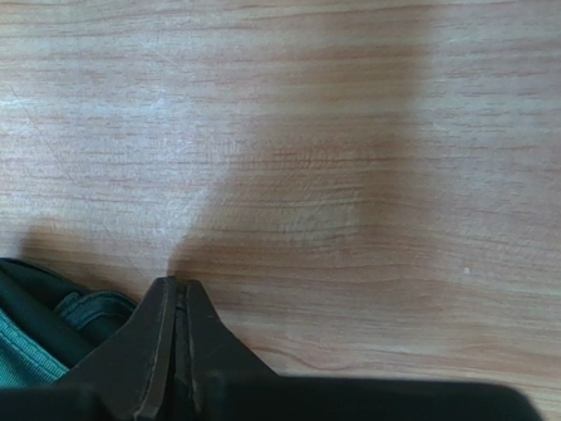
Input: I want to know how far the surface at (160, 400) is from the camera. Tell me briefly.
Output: Maybe 7 centimetres.
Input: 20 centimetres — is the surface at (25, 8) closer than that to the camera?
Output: Yes
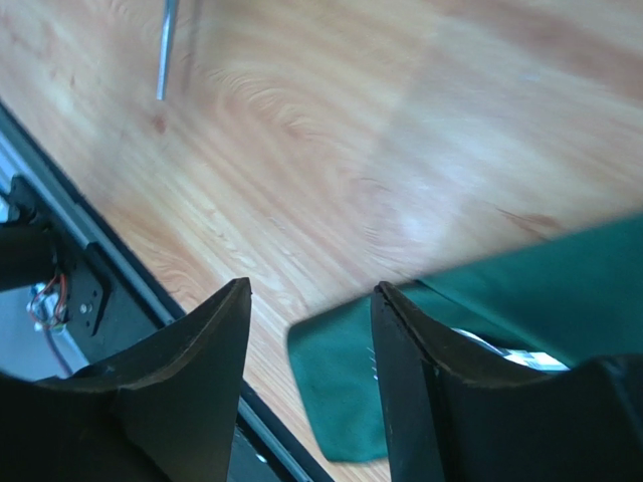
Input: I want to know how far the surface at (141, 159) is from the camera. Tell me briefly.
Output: Maybe 34 centimetres.
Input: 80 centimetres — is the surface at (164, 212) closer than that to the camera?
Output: Yes
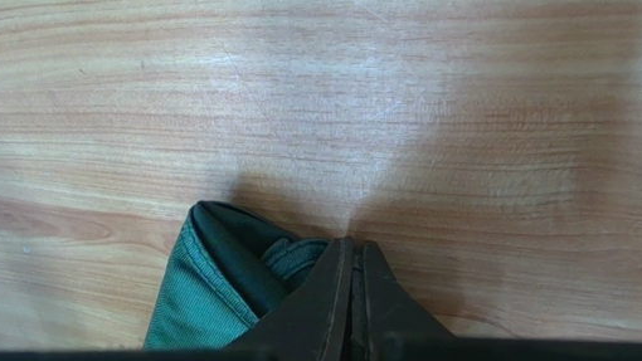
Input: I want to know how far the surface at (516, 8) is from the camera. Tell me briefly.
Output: Maybe 11 centimetres.
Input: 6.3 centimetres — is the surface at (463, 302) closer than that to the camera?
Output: No
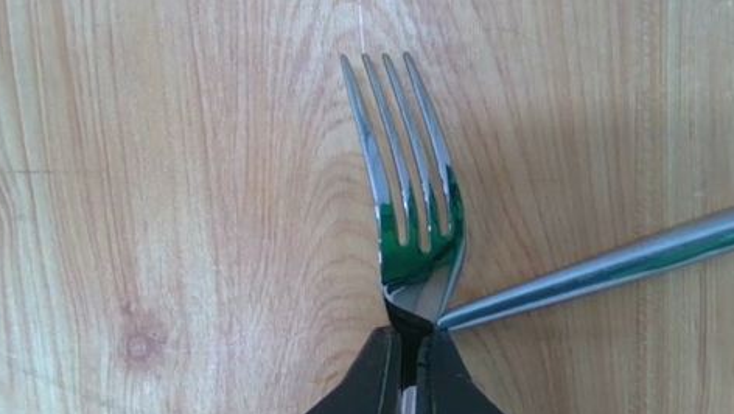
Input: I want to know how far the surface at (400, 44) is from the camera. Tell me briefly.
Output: Maybe 14 centimetres.
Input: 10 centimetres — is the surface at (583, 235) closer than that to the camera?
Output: No
